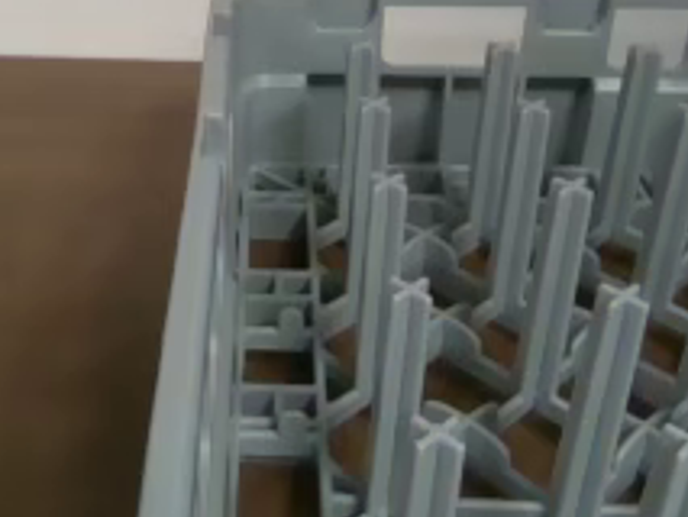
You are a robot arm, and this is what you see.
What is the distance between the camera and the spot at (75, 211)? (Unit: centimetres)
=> 47.3cm
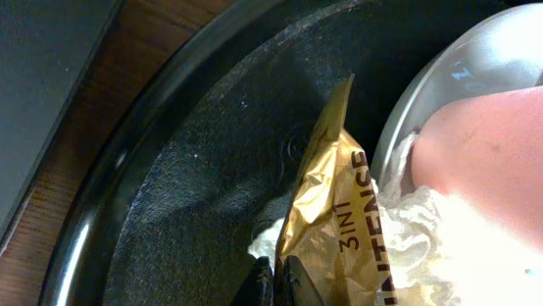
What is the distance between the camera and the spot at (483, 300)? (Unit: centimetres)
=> 11.7cm
